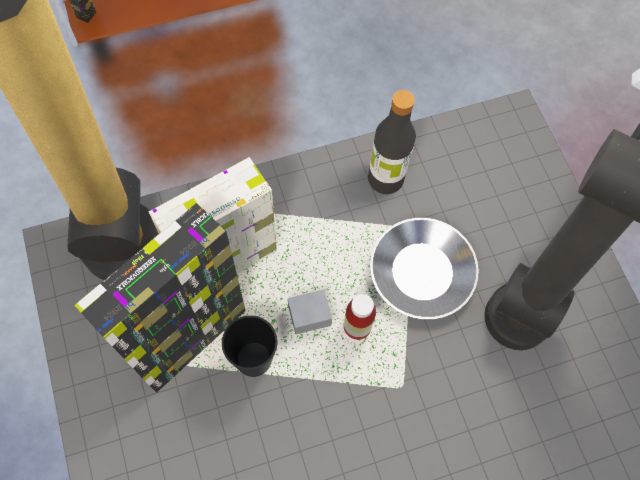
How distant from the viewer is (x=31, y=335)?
1909mm

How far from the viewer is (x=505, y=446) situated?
104.8 centimetres

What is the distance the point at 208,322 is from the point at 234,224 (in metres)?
0.15

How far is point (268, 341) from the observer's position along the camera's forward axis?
1.06 meters

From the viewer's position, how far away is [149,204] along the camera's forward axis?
46.63 inches

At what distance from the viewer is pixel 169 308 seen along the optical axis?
0.87 meters

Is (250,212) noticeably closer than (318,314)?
Yes

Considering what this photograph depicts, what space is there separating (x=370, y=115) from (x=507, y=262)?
111.8 cm

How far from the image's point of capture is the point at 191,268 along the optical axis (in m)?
0.83

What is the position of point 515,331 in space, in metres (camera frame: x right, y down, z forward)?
(0.287, 0.134, 1.078)

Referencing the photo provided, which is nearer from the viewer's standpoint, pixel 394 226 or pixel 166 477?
pixel 166 477

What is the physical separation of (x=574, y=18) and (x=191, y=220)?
1914 millimetres

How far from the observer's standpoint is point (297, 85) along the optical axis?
2225mm

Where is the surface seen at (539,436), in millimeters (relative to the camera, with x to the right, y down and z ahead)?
(316, 283, 1055)

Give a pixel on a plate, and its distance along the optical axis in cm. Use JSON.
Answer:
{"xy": [424, 268], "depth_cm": 114.6}

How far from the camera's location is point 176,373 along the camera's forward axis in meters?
1.07

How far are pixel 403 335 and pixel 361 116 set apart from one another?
119.5cm

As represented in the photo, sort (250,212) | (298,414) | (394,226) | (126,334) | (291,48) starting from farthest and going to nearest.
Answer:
(291,48) > (394,226) > (298,414) > (250,212) > (126,334)

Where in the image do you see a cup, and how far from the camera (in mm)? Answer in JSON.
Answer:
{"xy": [250, 345], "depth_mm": 1093}
